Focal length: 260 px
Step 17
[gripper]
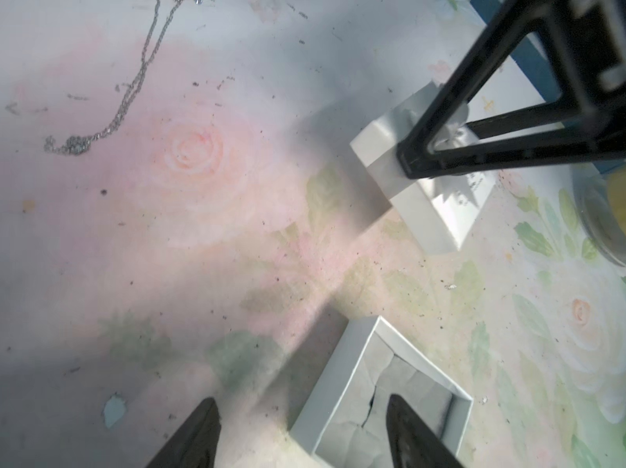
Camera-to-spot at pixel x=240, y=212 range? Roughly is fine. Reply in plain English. Close to 16 cm.
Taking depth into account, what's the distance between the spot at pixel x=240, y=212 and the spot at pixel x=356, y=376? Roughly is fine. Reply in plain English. Roughly 11 cm.
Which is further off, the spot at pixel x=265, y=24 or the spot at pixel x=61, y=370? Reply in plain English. That's the spot at pixel x=265, y=24.
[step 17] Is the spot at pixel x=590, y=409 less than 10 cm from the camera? Nope.
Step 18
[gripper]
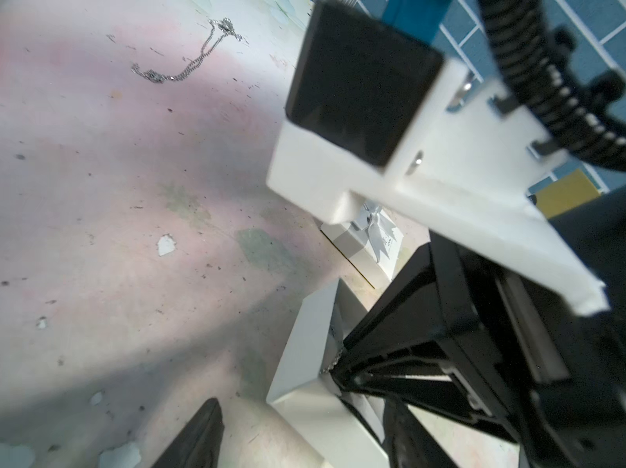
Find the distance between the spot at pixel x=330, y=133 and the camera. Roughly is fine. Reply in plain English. It's 7 cm away.
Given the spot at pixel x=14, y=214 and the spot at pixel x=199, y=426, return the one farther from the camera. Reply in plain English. The spot at pixel x=14, y=214 is the farther one.
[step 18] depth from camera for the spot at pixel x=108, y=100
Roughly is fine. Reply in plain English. About 16 cm.
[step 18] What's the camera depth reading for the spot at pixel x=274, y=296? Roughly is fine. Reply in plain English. Estimated at 17 cm.
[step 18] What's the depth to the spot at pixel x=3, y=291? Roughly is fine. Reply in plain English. I'd say 9 cm.
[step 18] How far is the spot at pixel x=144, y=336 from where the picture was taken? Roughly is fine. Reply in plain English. It's about 12 cm away.
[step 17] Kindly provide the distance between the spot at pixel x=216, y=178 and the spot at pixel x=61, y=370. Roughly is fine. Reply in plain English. My estimate is 12 cm.
